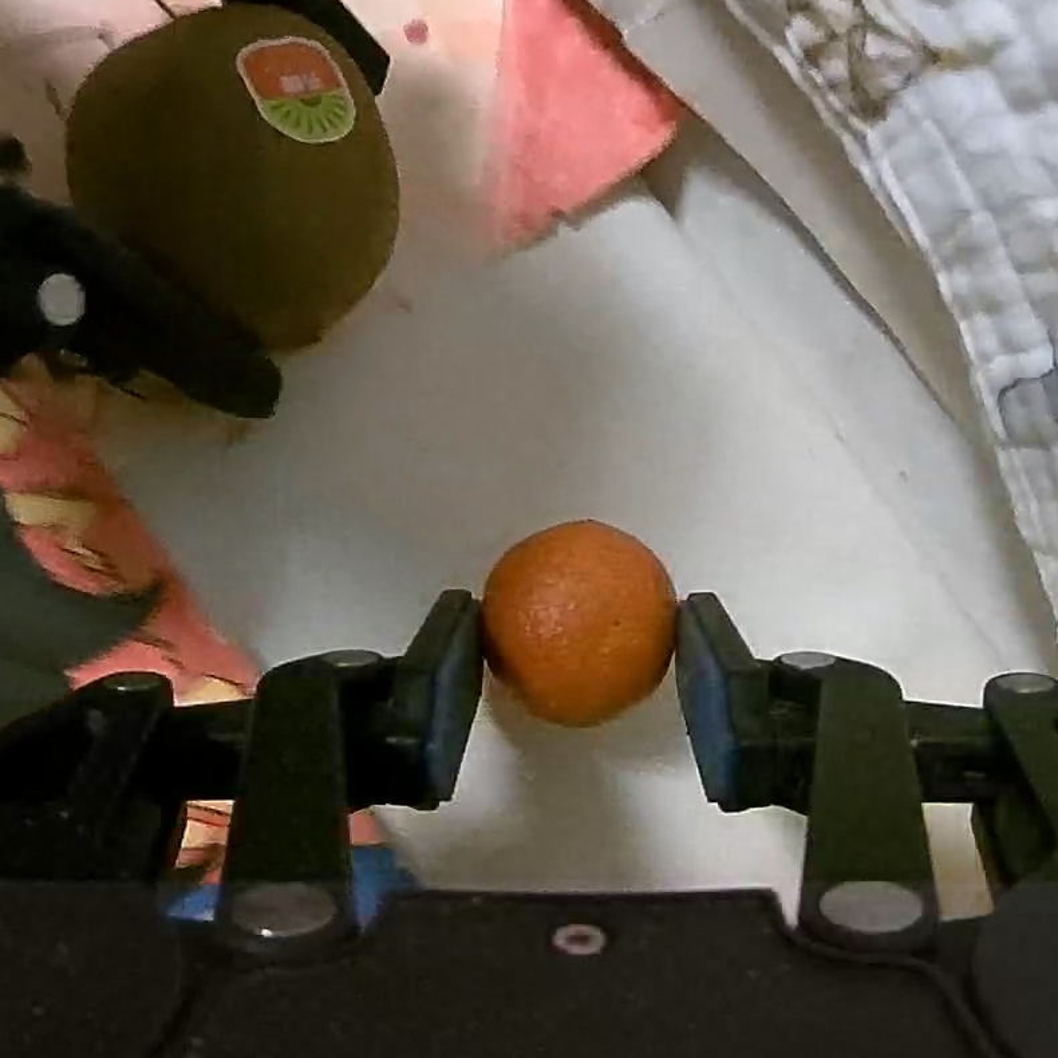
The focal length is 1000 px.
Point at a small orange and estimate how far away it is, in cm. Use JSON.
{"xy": [579, 601], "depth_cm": 14.5}
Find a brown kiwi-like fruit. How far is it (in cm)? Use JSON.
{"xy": [229, 142], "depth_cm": 14.2}
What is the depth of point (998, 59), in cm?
15.1
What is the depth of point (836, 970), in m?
0.049
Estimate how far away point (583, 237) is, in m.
0.233
